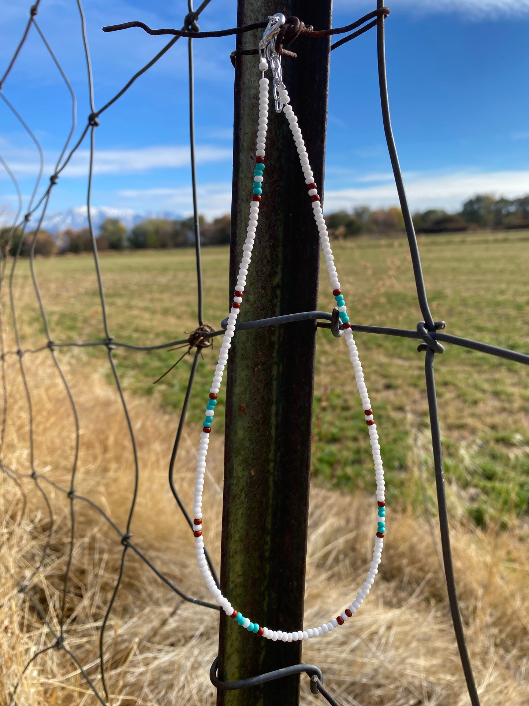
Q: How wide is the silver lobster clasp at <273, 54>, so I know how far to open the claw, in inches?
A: 0.2 inches wide.
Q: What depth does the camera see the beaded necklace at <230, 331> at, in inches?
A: About 8.1 inches from the camera.
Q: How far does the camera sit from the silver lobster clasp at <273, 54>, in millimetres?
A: It's roughly 206 millimetres from the lens.
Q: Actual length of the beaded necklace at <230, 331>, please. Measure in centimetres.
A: Around 19.4 centimetres long.
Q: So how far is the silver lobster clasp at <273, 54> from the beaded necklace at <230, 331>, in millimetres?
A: ~87 millimetres
